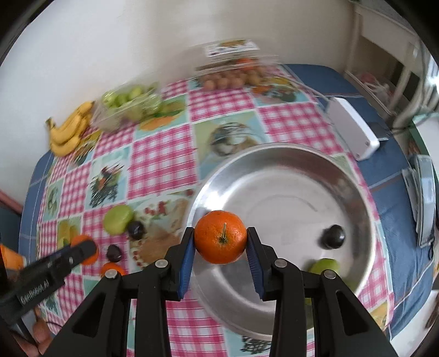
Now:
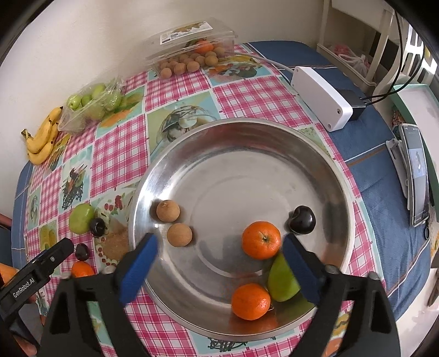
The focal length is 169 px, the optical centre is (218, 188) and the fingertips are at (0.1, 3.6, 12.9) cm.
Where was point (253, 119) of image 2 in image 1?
[300, 145]
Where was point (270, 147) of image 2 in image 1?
[310, 171]
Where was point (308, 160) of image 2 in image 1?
[341, 185]
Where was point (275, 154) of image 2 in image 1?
[314, 178]
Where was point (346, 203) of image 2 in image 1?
[368, 224]
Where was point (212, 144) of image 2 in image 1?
[261, 164]
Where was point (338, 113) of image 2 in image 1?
[366, 145]
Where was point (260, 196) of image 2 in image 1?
[301, 214]
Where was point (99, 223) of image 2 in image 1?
[140, 226]
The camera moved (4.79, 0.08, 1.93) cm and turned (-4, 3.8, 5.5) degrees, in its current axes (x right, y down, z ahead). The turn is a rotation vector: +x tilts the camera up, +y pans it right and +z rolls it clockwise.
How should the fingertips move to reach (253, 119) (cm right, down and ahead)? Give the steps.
Same point in image 1: (300, 145)
Lens distortion: too large to triangulate
Estimated depth ≈ 18.3 cm
Right of the camera ≈ 4.1 cm
Down from the camera ≈ -8.1 cm
From the fingertips = (right, down, depth) − fingertips = (4.1, -8.1, 18.3) − (0.1, 3.6, 12.9) = (4.0, -11.7, 5.4) cm
Between the fingers? no
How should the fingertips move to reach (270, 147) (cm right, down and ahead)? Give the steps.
Same point in image 1: (310, 171)
Lens distortion: too large to triangulate
Estimated depth ≈ 19.3 cm
Right of the camera ≈ 6.2 cm
Down from the camera ≈ -5.0 cm
From the fingertips = (right, down, depth) − fingertips = (6.2, -5.0, 19.3) − (0.1, 3.6, 12.9) = (6.1, -8.6, 6.4) cm
Between the fingers? no
